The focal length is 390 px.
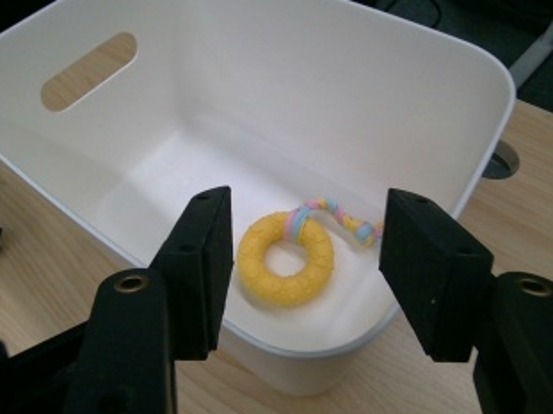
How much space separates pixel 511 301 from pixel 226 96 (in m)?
0.316

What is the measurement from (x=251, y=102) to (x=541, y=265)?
258 mm

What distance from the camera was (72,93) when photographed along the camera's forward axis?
0.412 meters

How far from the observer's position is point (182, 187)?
33.3cm

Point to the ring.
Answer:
[285,258]

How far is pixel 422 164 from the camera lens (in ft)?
0.835

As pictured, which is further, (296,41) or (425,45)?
(296,41)

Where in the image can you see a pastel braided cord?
[349, 221]

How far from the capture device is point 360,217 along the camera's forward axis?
0.306 meters

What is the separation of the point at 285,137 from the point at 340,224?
0.310 feet

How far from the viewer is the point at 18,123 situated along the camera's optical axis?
0.248 metres

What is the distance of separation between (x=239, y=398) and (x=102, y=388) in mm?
221

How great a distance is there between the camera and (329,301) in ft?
0.898

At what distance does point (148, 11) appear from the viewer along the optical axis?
11.22 inches

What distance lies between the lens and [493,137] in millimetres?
158

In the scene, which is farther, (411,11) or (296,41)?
(411,11)

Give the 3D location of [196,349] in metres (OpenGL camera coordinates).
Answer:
(-0.016, -0.029, -0.079)

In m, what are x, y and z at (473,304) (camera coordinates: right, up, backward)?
(0.037, -0.018, -0.072)

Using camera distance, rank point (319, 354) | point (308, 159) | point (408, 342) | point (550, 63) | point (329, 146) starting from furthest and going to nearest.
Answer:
point (550, 63), point (308, 159), point (329, 146), point (408, 342), point (319, 354)
